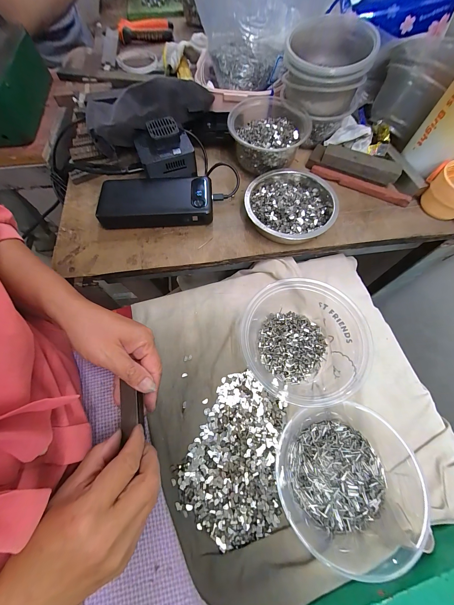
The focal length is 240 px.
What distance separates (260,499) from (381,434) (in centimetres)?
15.4

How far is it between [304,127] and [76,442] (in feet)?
1.565

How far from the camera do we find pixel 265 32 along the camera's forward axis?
1.166 feet

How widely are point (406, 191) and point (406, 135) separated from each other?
0.307 ft

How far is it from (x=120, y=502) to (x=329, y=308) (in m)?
0.302

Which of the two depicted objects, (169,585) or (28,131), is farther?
(28,131)

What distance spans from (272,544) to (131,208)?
397 millimetres

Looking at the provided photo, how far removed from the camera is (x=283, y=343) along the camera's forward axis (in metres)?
0.295

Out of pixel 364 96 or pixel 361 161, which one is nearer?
pixel 361 161

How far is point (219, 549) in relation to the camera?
21.5cm

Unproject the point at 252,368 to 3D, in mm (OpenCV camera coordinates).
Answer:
(30, 79, 284)

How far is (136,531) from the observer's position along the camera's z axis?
0.596 ft

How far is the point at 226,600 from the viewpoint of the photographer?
0.621 feet

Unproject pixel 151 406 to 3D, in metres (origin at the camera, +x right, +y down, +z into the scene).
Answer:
(-0.080, 0.110, 0.250)

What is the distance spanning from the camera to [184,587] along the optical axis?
20.9 cm

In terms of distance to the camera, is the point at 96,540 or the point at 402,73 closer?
the point at 96,540

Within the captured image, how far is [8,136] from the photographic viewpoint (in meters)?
0.448

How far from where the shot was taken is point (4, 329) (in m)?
0.173

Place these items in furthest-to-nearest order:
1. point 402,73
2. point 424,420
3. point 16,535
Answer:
1. point 402,73
2. point 424,420
3. point 16,535

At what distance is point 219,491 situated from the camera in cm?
22.8

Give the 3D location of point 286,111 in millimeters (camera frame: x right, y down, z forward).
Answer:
(92, -292, 363)

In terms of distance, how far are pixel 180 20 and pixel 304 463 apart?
1004 millimetres

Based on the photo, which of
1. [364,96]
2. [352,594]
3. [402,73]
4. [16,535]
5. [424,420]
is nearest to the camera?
[16,535]
